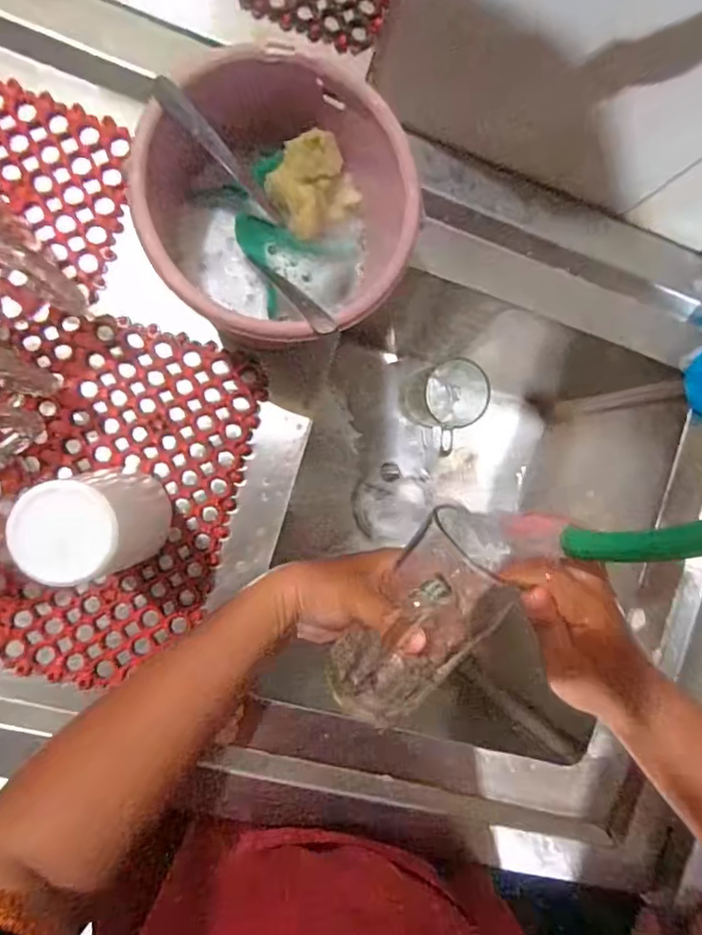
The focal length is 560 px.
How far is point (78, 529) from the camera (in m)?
0.357
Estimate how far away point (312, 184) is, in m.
0.387
